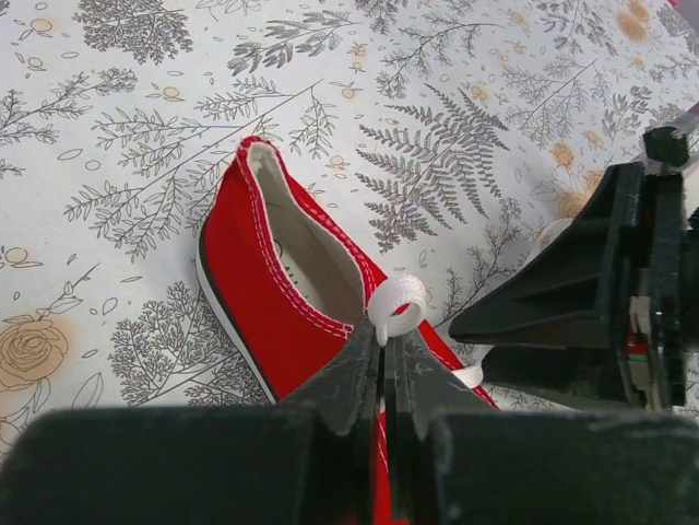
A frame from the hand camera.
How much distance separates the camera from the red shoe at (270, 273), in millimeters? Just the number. 184
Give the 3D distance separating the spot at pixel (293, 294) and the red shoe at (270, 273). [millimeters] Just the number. 13
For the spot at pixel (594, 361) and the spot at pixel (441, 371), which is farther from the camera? spot at pixel (594, 361)
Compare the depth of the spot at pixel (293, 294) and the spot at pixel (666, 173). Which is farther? spot at pixel (666, 173)
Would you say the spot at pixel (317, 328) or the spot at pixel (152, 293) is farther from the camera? spot at pixel (152, 293)
